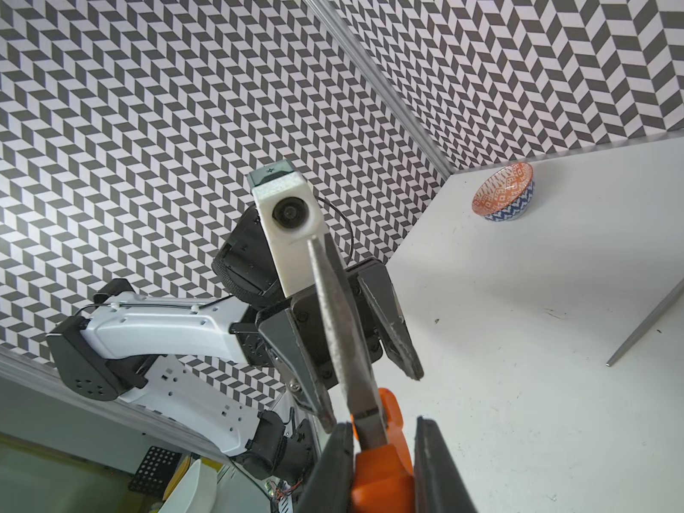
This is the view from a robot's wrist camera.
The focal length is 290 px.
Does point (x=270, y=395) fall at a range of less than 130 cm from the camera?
Yes.
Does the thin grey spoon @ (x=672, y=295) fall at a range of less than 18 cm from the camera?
No.
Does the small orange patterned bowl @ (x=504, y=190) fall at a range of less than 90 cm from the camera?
Yes.
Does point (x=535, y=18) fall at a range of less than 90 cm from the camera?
Yes.
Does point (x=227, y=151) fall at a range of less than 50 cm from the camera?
No.
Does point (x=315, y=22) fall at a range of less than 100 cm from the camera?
Yes.
